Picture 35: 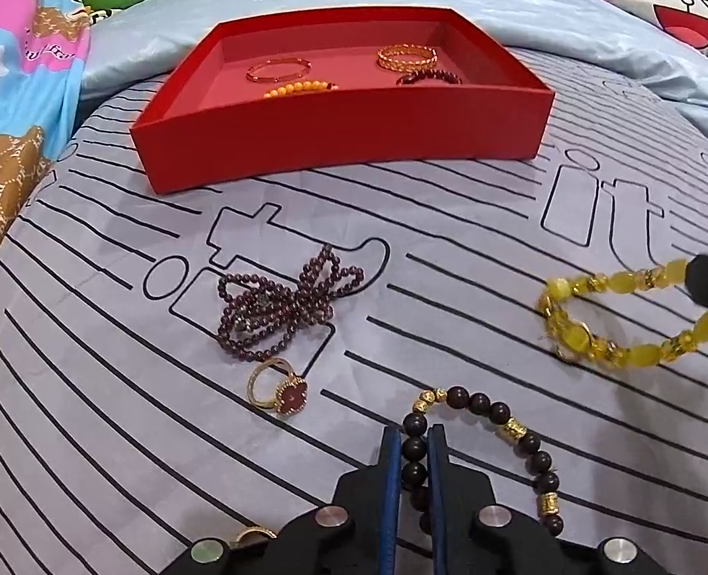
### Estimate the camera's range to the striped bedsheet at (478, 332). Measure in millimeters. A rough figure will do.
160 mm.

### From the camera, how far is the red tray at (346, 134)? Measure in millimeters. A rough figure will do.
214 mm.

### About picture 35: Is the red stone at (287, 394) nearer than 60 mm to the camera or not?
No.

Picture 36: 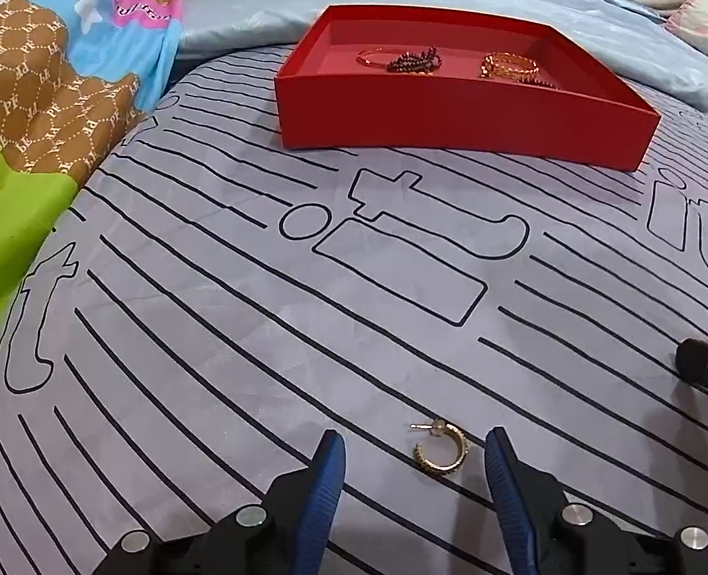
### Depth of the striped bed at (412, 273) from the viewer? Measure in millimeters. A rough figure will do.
174 mm.

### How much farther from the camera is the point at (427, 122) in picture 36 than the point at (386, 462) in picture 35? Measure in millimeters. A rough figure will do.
126 mm.

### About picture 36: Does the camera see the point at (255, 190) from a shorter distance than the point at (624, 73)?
Yes.

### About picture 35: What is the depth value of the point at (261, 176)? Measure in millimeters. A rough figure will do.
231 mm.

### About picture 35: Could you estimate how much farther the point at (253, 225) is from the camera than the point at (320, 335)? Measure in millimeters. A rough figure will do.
42 mm.

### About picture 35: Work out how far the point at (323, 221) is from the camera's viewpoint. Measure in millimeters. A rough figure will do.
203 mm.

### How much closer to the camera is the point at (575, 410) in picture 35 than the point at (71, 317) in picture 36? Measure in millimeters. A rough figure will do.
32 mm.

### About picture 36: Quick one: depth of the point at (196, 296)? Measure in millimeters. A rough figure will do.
171 mm.

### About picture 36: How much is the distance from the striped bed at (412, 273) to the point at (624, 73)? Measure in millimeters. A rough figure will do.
456 mm.

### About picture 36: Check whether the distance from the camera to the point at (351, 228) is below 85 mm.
No.

